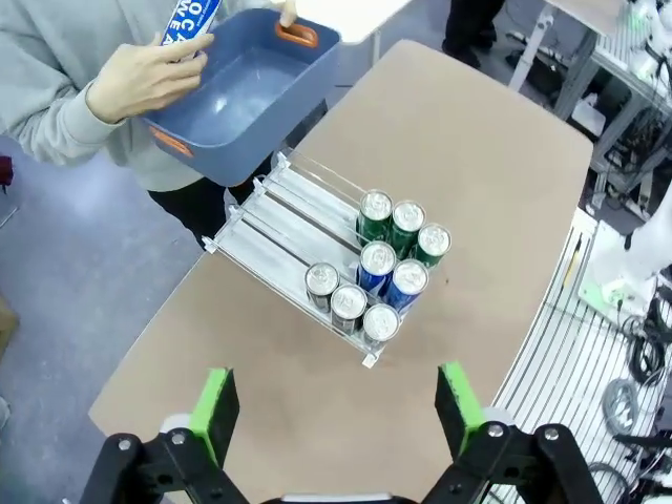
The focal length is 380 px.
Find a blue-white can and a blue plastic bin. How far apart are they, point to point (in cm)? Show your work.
Blue-white can: at (376, 257), depth ≈ 54.4 cm
Blue plastic bin: at (269, 74), depth ≈ 57.6 cm
Gap in the image plane ≈ 35.1 cm
Depth gap = 57.6 − 54.4 = 3.2 cm
Total distance = √(gap in the image plane² + depth gap²) = √(35.1² + 3.2²) = 35.2 cm
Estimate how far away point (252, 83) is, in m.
0.570
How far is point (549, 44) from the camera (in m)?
2.290
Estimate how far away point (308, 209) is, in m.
0.722
